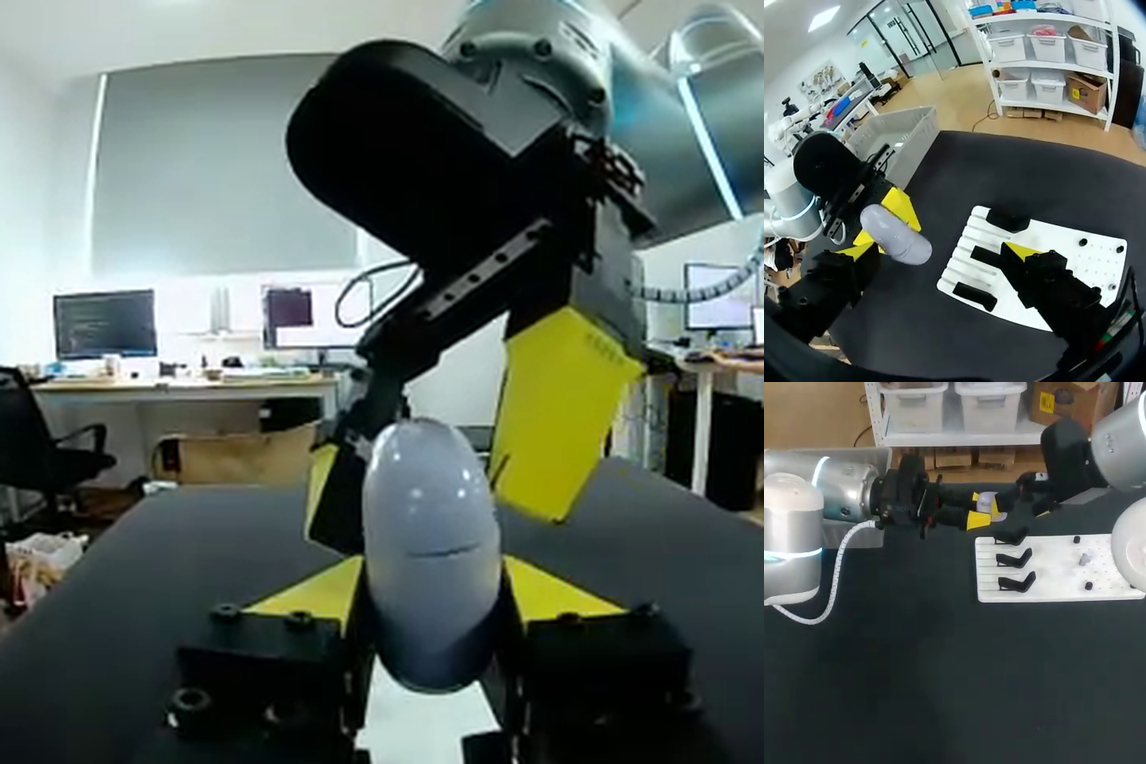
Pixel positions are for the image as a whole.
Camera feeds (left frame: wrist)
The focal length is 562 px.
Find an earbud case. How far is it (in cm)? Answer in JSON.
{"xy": [427, 550], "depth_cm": 9.0}
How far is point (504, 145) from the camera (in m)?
0.176
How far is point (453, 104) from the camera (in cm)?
17.1
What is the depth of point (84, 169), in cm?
256.5
